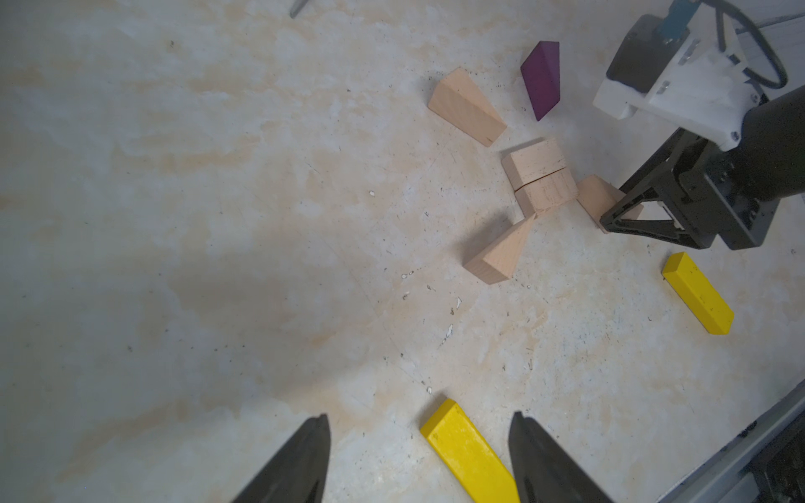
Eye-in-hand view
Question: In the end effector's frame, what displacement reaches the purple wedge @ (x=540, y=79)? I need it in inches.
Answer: 4.9 right, 4.3 up, 9.6 forward

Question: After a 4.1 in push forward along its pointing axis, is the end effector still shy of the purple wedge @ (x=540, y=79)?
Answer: Yes

